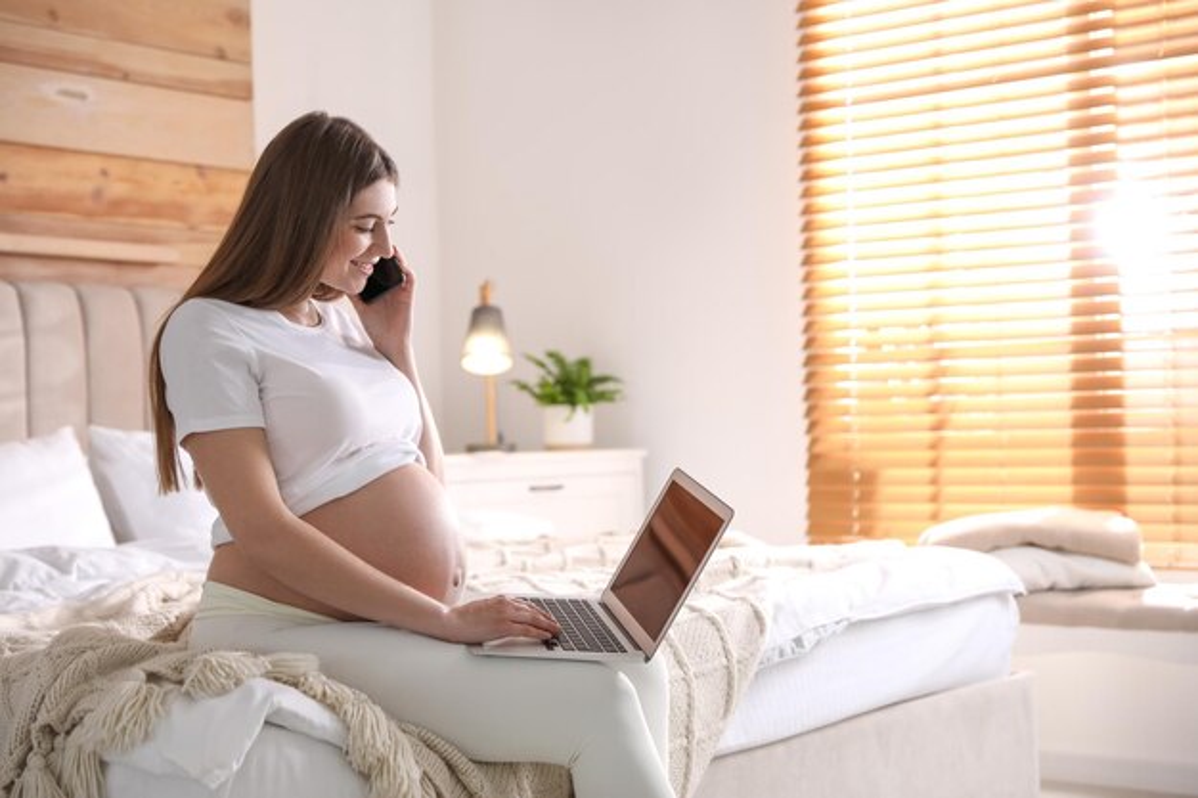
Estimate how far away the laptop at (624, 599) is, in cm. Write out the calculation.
Edges: (481, 656), (701, 483)
Real size ≈ 33.5 cm
Apparent size = √((701 − 481)² + (656 − 483)²) = 280 px
Focal length ≈ 1570 px
Distance from the camera = focal length × real size ÷ apparent size = 1570 × 33.5 ÷ 280 = 187.8 cm
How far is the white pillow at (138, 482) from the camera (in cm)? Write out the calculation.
Edges: (104, 508), (214, 509)
Real size ≈ 25.7 cm
Apparent size = √((214 − 104)² + (509 − 508)²) = 110 px
Distance from the camera = focal length × real size ÷ apparent size = 1570 × 25.7 ÷ 110 = 366.8 cm
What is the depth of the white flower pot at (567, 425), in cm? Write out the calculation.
Edges: (542, 427), (594, 427)
Real size ≈ 16.6 cm
Apparent size = 594 − 542 = 52 px
Distance from the camera = focal length × real size ÷ apparent size = 1570 × 16.6 ÷ 52 = 501.2 cm
